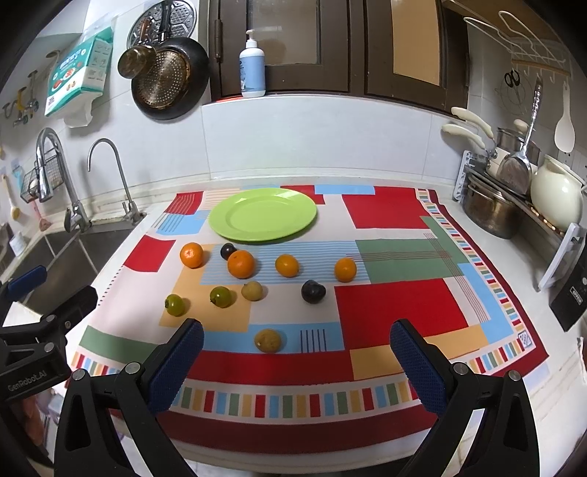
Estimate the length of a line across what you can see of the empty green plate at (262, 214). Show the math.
Real size ~ 21.5 cm
Edges: (209, 223), (316, 206)
Size in pixels = sqrt((316 - 209)**2 + (223 - 206)**2) = 108 px
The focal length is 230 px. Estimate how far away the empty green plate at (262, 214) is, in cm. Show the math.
Distance from the camera = focal length * real size / size in pixels = 230 * 21.5 / 108 = 45.8 cm
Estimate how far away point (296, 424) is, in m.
0.165
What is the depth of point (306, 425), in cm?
16.4
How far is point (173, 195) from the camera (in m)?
0.546
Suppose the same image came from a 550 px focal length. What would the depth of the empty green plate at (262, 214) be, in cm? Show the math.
Distance from the camera = focal length * real size / size in pixels = 550 * 21.5 / 108 = 109.5 cm
